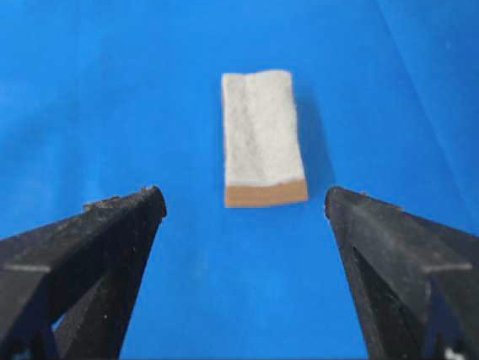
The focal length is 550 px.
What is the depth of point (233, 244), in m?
0.373
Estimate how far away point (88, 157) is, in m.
0.422
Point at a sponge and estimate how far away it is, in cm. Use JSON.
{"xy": [265, 175], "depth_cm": 37.2}
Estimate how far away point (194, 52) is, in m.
0.484
